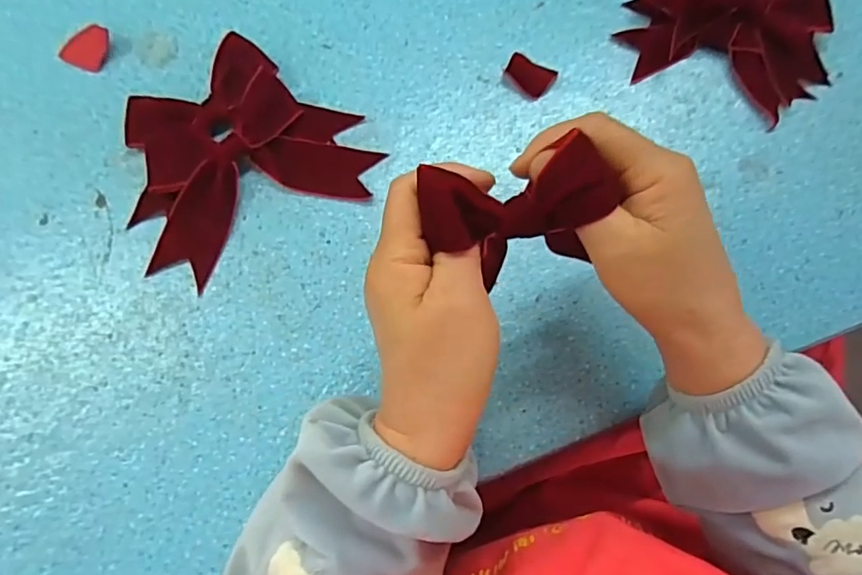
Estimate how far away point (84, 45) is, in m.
0.399
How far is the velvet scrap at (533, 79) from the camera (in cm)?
40.1
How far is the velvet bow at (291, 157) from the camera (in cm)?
37.7
